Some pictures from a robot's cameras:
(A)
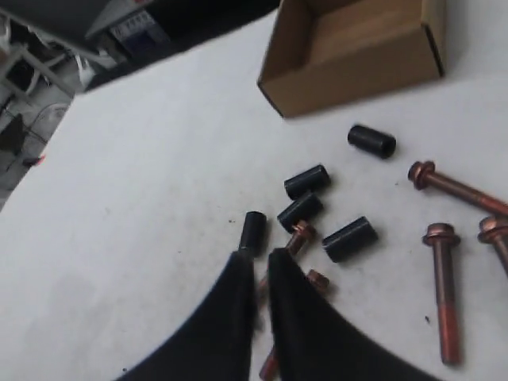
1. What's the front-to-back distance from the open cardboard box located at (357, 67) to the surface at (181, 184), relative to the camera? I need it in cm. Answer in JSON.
{"value_cm": 10.3}
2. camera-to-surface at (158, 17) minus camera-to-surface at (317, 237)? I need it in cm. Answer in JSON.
{"value_cm": 41.6}
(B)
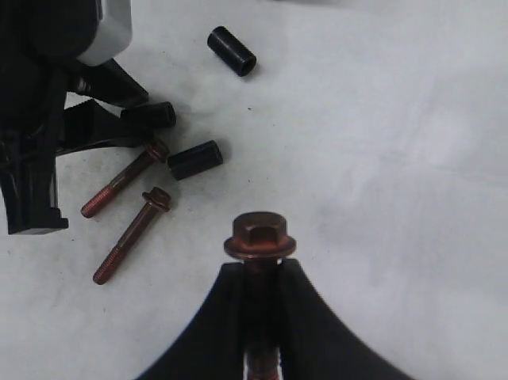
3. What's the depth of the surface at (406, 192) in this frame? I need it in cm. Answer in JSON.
{"value_cm": 24.2}
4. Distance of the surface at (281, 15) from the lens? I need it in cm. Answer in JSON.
{"value_cm": 26.9}
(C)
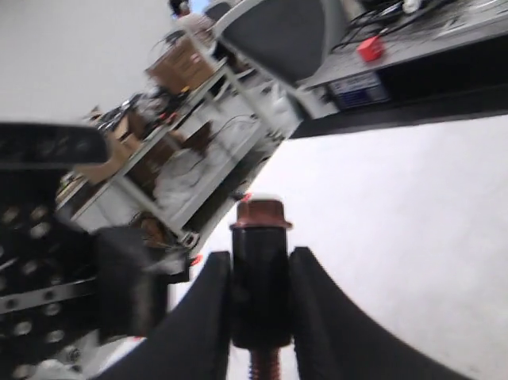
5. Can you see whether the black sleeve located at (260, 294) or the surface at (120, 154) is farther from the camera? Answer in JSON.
{"value": "surface at (120, 154)"}
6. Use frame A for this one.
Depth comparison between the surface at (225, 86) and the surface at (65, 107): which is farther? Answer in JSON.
{"value": "surface at (65, 107)"}
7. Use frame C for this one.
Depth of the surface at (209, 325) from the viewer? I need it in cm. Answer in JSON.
{"value_cm": 8.5}
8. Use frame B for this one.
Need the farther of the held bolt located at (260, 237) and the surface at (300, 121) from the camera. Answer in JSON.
{"value": "surface at (300, 121)"}
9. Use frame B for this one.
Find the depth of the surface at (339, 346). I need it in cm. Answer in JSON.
{"value_cm": 7.4}
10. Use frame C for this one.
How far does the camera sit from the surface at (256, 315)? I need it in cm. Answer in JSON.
{"value_cm": 10.7}
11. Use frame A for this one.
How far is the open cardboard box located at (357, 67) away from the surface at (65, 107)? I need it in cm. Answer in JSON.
{"value_cm": 217.6}
